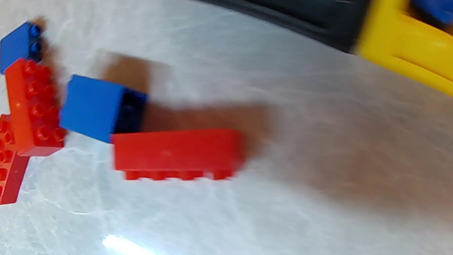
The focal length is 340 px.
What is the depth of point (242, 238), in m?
0.18
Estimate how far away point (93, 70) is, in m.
0.21
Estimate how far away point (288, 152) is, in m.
0.18
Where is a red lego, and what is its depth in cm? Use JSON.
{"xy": [180, 154], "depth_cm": 15.7}
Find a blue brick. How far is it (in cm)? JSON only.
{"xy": [99, 108], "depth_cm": 17.0}
